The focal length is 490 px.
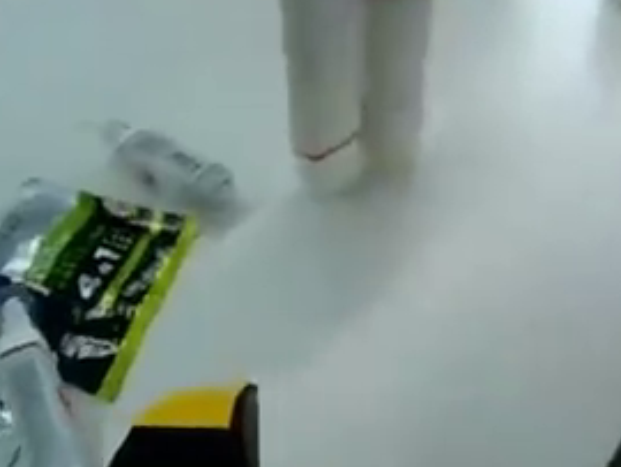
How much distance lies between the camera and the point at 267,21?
0.49 metres

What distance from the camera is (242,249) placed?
271 millimetres

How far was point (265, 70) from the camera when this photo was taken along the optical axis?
0.41m

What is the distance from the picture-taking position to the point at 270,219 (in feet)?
0.93

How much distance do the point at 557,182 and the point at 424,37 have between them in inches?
5.26

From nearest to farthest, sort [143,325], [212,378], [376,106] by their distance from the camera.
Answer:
[212,378], [143,325], [376,106]

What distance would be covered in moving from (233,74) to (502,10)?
1.120 ft

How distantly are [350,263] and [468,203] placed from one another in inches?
3.33

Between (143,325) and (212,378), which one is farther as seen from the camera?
(143,325)

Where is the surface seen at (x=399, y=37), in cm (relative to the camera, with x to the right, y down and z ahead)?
(4.4, -10.4, 24.2)

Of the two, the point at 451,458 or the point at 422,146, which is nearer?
the point at 451,458

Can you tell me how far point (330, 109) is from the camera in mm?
252

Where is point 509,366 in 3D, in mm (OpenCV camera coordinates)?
(88, 64, 206)

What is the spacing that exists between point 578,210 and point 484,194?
0.203 feet

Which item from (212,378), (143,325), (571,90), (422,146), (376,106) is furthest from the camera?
(571,90)

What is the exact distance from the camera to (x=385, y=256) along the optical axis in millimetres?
260

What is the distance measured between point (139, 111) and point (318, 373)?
0.884 feet

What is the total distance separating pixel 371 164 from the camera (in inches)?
12.05

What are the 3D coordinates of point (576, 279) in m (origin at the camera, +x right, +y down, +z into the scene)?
(0.142, 0.028, 0.236)

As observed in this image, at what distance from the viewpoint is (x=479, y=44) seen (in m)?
0.44

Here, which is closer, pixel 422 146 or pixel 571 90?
pixel 422 146

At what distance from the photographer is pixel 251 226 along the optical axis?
283mm

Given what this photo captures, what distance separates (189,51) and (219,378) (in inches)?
13.53
